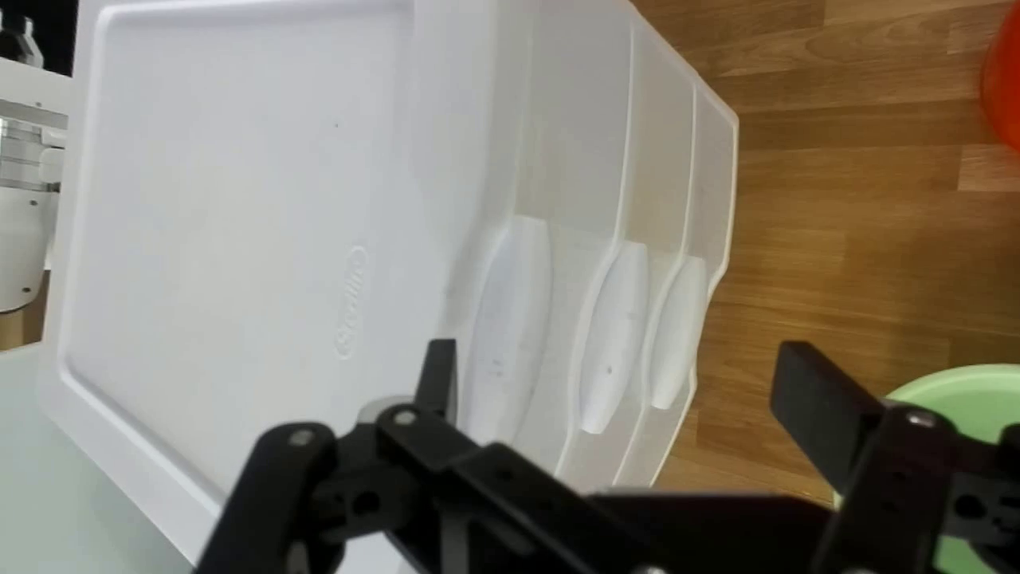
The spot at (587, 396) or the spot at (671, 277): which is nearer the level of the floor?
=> The spot at (671, 277)
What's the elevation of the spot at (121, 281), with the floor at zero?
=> ~0.302 metres
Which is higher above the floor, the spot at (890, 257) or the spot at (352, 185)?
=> The spot at (352, 185)
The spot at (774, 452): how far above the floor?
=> ~0.000 metres
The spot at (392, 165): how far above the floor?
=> ~0.301 metres
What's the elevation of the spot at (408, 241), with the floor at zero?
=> ~0.303 metres
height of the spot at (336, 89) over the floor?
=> ~0.299 metres
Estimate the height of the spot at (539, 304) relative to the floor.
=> ~0.285 metres
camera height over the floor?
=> ~0.435 metres
